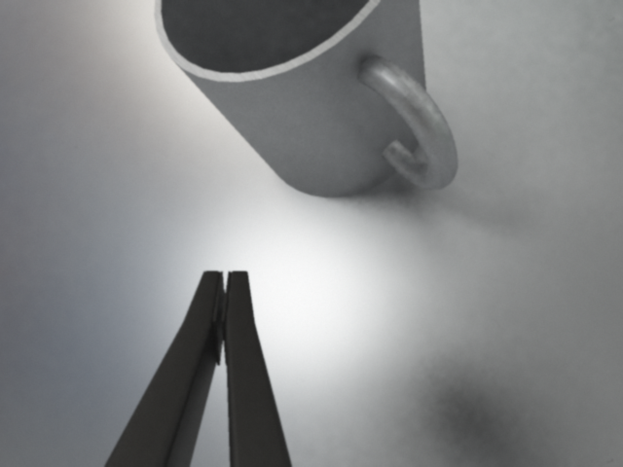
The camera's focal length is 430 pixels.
how far left or right do the fingers have to go to be in line with the mug
2.6 cm to the right
how far left or right do the fingers have to go to be in line with the spot at pixel column 449, row 129
6.6 cm to the right
how far left or right do the fingers have to go to be in line with the spot at pixel column 611, row 133
15.8 cm to the right
how far left or right do the fingers have to go to be in line with the spot at pixel column 345, row 380
4.6 cm to the right
How far ahead of the fingertips, along the approach axis, is the mug?
6.4 cm
Tell me the along-axis distance from the gripper's tips to the spot at pixel column 611, row 133.
10.3 cm
